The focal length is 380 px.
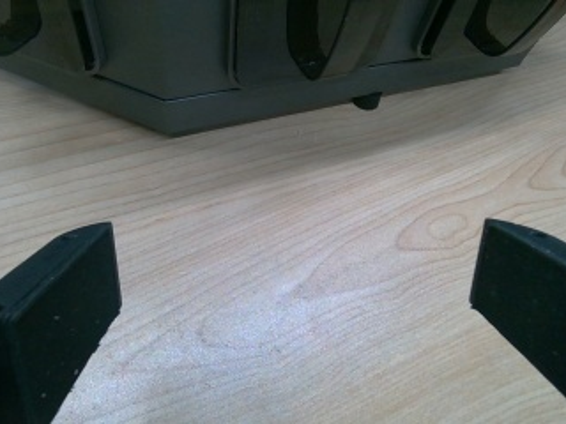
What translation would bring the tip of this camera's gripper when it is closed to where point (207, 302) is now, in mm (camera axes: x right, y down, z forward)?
(-31, 28, 32)

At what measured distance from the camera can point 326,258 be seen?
0.165m

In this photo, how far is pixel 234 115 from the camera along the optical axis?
0.194 m

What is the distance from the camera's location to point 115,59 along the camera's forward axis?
0.508ft

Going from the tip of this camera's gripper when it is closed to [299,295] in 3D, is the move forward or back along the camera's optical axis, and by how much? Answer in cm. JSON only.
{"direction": "forward", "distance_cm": 4.0}

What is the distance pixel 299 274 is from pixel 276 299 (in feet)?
0.050

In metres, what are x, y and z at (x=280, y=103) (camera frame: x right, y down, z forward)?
(-0.002, -0.057, 0.201)

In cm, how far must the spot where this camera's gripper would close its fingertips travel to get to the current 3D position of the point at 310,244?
5.7

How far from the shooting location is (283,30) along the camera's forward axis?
15.7 cm

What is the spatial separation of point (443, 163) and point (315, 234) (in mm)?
90

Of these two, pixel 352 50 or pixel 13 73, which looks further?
pixel 13 73

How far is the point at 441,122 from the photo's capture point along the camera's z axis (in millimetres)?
233

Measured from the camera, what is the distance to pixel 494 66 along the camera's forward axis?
0.869ft

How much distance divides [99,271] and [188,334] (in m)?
0.066

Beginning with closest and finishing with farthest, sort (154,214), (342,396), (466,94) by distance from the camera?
(342,396)
(154,214)
(466,94)

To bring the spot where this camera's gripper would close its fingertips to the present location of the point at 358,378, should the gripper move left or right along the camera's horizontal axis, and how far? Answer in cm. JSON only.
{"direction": "right", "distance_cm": 2.5}

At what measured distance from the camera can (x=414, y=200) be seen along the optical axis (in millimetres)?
194

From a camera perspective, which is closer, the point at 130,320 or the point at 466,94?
the point at 130,320

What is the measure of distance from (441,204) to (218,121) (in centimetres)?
11.8

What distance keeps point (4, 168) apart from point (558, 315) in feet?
0.667

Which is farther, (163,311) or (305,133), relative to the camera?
(305,133)

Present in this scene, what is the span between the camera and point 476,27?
0.657 feet

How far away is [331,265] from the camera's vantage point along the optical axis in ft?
0.537

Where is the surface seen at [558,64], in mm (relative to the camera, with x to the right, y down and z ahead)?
(203, -109, 298)

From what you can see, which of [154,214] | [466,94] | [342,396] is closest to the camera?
[342,396]

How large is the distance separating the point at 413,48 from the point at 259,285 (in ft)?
0.492

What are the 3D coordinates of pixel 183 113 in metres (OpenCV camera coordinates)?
(-0.047, -0.046, 0.175)
